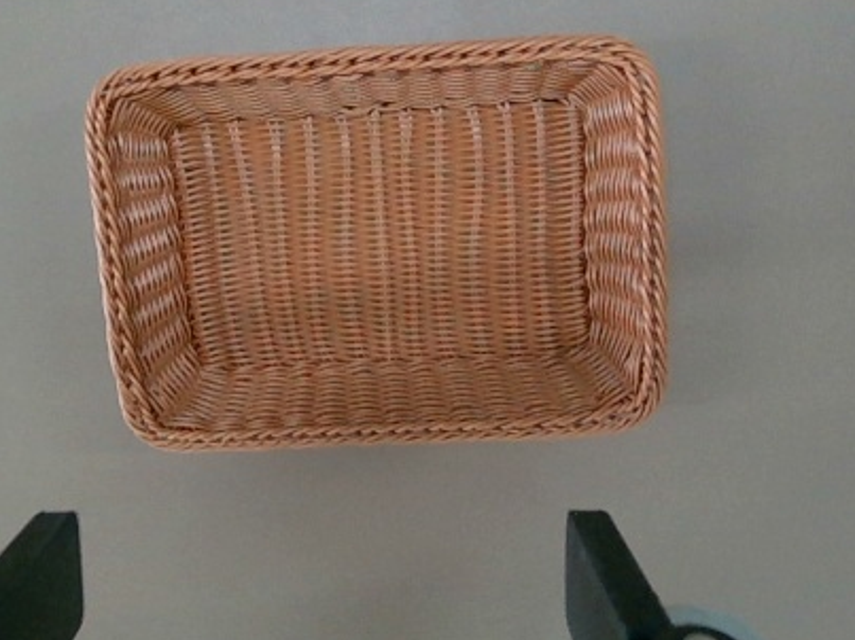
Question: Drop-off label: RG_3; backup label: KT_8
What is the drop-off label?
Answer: It is RG_3.

Question: right shift needed to reach the brown basket at x=117, y=253? True or false?
Answer: false

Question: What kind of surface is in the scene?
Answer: It is a plain, smooth grey surface.

Question: My camera shows the brown basket at x=117, y=253; should I move up or down in this frame to point straight at it?
Answer: up

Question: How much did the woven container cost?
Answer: The photo can't show that.

Question: How far to go forward till I'm level with the brown basket at x=117, y=253? Round it. Write numbers in words.
Answer: thirteen inches

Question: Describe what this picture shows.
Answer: An empty, rectangular brown woven basket is seen from above on a plain grey surface, with two dark gripper fingers at the bottom edge.

